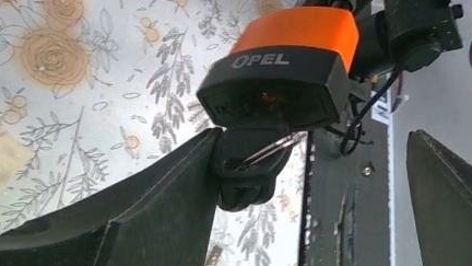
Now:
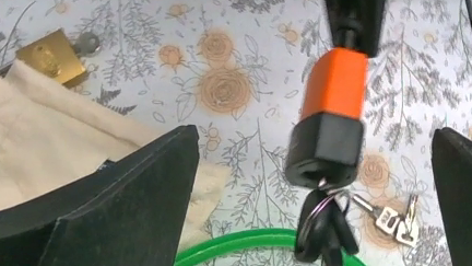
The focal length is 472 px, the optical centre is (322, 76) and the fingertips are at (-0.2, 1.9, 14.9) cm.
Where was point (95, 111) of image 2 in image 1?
out of view
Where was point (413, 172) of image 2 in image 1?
[224, 223]
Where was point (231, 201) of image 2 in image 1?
[10, 196]
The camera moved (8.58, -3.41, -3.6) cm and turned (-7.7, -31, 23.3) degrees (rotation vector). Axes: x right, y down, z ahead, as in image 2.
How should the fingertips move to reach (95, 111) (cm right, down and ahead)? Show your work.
Same point in image 1: out of view, so can't triangulate
Estimated depth ≈ 35.5 cm
Right of the camera = (x − centre x) × depth ÷ focal length = (95 − 322) × 35.5 ÷ 472 = -17.1 cm
Down from the camera = (y − centre y) × depth ÷ focal length = (111 − 76) × 35.5 ÷ 472 = 2.6 cm
Offset = (right, down, depth) − fingertips = (-17.1, 2.6, 35.5) − (-0.2, 1.9, 14.9) = (-16.9, 0.7, 20.6) cm
Between the fingers? no
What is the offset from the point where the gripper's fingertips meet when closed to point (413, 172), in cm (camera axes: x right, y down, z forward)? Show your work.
Same point in image 1: (224, 223)
Lens distortion: small
Corrected for the turn = (224, 223) rotated by (7.7, 31, -23.3) degrees = (536, 137)
Shift in x = 536 − 413 = 123 px
Pixels from centre = 536 − 322 = 214 px
Depth = (focal length × move right − pixels from centre × move ahead) ÷ shift = (472 × 8.58 − 214 × (-3.6)) ÷ 123 = (4049.76 − (-770.4)) ÷ 123 = 4820.16 ÷ 123 = 39.2 cm
Right of the camera = (x − centre x) × depth ÷ focal length = (413 − 322) × 39.2 ÷ 472 = 7.6 cm
Down from the camera = (y − centre y) × depth ÷ focal length = (172 − 76) × 39.2 ÷ 472 = 8.0 cm
Offset = (right, down, depth) − fingertips = (7.6, 8.0, 39.2) − (-0.2, 1.9, 14.9) = (7.8, 6.1, 24.3) cm
Between the fingers? no
